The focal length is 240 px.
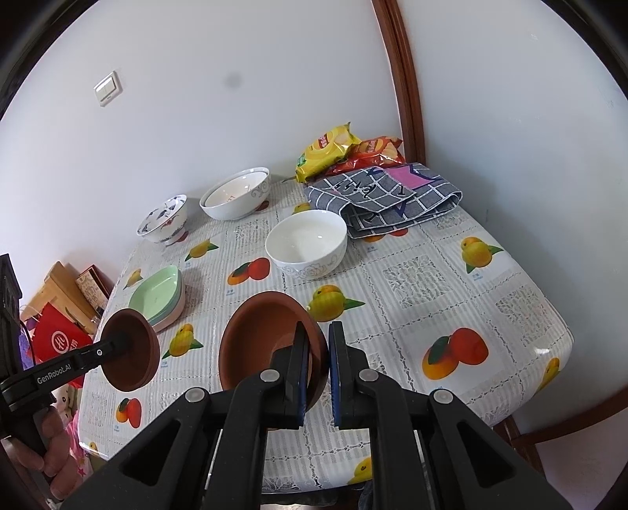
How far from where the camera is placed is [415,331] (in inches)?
10.45

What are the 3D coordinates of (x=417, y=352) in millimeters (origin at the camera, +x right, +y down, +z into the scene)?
(112, 96, 247)

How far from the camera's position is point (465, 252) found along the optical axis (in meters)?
0.33

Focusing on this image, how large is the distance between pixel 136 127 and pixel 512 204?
97.3cm

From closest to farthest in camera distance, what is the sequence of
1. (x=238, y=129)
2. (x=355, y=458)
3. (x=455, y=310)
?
(x=355, y=458), (x=455, y=310), (x=238, y=129)

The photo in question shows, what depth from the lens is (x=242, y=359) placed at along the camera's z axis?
0.13m

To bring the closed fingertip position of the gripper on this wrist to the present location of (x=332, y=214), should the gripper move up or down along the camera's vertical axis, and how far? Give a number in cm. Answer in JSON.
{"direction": "up", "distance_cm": 12.0}

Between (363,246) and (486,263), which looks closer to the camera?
(486,263)

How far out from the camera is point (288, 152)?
0.64 m

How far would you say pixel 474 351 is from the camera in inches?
8.81

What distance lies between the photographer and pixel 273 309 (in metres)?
0.13

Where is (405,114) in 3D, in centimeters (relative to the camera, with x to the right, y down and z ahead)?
(25.5, -45.1, 57.9)

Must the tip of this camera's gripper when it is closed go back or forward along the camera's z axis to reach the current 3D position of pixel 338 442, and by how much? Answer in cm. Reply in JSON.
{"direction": "forward", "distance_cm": 7.0}

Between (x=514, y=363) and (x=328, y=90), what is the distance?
28.21 inches

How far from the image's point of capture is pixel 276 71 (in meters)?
0.48

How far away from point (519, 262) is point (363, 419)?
1.771 ft

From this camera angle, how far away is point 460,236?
1.151ft

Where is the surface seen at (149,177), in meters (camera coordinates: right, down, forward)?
(-0.521, -0.275, 0.573)

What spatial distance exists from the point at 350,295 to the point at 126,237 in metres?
0.82

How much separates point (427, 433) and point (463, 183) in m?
0.63

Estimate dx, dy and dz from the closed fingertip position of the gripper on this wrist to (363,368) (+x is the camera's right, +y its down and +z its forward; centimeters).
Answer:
(1.6, 0.3, -4.2)

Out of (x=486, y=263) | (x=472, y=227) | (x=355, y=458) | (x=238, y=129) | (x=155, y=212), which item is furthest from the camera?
(x=155, y=212)

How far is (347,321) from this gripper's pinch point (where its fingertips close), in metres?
0.18

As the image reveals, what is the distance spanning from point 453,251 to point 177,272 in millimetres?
478

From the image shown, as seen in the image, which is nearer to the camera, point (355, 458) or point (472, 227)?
point (355, 458)

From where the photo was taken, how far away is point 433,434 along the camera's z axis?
55 mm
